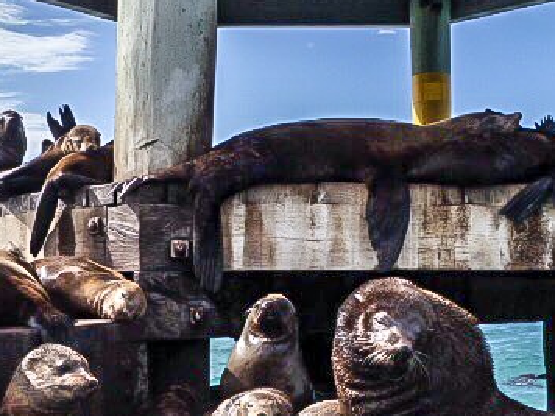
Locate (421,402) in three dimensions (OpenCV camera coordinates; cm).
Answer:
(54, 74, 393)

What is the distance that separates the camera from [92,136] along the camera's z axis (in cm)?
711

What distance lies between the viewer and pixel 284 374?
16.5ft

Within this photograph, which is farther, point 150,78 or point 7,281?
point 150,78

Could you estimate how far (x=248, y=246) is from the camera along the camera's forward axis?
550 cm

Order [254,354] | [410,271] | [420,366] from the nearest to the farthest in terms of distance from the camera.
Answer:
[420,366] < [254,354] < [410,271]

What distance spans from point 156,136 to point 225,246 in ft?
2.75

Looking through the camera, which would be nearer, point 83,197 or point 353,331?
point 353,331

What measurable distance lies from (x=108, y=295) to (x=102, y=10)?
10391 mm

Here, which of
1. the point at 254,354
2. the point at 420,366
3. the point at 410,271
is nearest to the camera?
the point at 420,366

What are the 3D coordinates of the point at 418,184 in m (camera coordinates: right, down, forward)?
(0.76, -0.12, 5.77)

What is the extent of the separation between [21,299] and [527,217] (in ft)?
9.47

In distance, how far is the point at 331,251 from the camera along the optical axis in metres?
5.61

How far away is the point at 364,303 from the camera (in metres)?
4.08

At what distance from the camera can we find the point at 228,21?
15341 millimetres

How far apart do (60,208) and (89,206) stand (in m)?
0.31

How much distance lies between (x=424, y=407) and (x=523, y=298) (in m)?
2.60

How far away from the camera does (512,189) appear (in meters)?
5.87

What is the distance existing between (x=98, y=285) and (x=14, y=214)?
5.51ft

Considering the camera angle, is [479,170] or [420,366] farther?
[479,170]

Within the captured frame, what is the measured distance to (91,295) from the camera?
197 inches

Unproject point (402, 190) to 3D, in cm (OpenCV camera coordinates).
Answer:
(67, -9, 568)

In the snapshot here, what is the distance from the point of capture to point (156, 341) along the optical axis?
17.1ft
